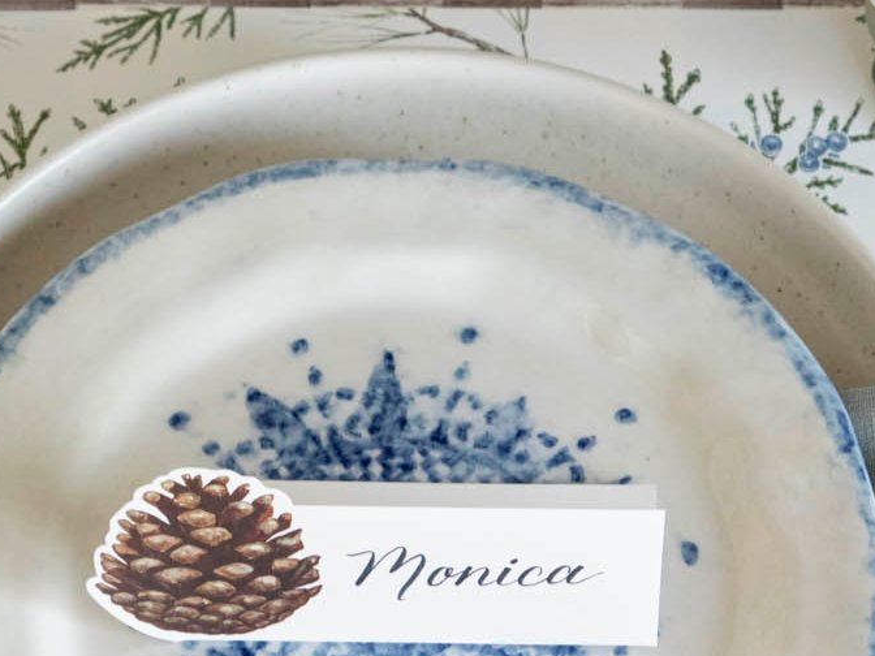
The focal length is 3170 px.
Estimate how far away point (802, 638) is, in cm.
67.2
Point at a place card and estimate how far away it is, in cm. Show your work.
Location: (384, 562)
Endpoints: (98, 557), (660, 562)
Size in pixels = √((660 - 98)² + (562 - 557)²) = 562 px
Physical size ≈ 11.9 cm
Distance from the camera = focal length × physical size / size in pixels = 3170 × 11.9 / 562 = 67.1 cm
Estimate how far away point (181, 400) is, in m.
0.706
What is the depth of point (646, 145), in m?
0.740
